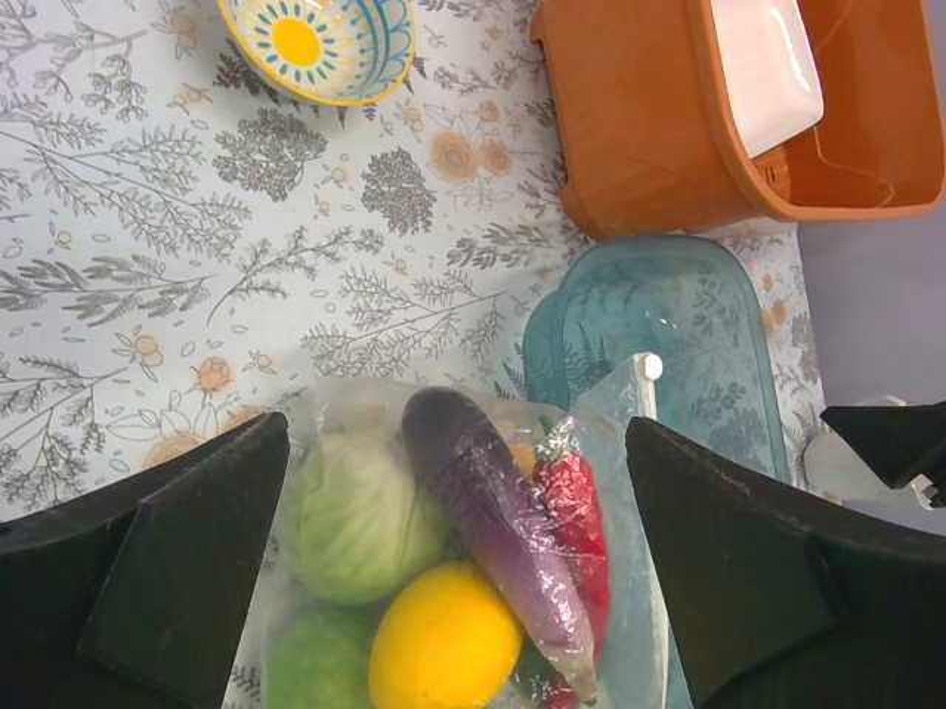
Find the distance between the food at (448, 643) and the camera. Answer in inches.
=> 10.5
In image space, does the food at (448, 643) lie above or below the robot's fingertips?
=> below
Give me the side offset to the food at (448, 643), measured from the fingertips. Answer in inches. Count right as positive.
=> -0.2
